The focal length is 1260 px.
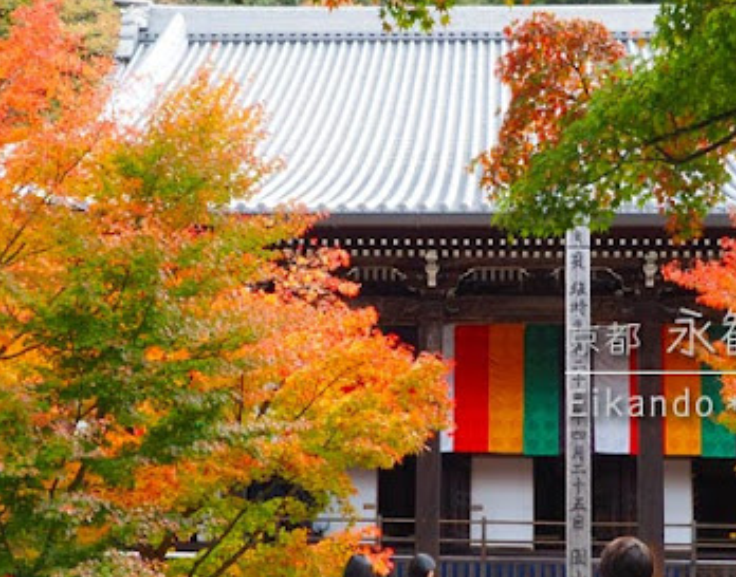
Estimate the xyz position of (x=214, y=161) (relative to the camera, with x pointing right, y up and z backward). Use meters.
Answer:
(-1.00, 0.83, -8.42)

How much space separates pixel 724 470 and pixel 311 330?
13.7m

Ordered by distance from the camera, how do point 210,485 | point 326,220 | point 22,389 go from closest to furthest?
point 22,389 → point 210,485 → point 326,220

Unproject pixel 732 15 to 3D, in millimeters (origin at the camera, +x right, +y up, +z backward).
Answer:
(1451, 1084, -5018)

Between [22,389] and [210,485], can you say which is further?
[210,485]

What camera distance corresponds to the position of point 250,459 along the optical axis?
28.7ft

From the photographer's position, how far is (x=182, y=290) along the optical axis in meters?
7.98

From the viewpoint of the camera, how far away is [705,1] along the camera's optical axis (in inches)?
203

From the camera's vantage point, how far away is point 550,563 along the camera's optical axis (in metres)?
16.6

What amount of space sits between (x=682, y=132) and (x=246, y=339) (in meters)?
3.58

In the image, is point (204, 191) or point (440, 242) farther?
point (440, 242)

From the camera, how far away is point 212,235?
331 inches

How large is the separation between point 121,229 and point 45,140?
693 mm

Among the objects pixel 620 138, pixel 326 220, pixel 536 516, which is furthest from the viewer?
pixel 536 516

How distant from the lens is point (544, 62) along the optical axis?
633 cm

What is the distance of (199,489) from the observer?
8.69m

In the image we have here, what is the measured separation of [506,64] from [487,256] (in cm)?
982

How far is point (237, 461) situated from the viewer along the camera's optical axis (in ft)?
28.7

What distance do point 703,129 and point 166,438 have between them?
12.9 ft

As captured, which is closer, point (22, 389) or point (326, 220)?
point (22, 389)

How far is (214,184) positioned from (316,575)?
2962 mm

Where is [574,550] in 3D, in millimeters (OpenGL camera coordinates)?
(1806, -2297, -10881)

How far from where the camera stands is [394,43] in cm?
2513
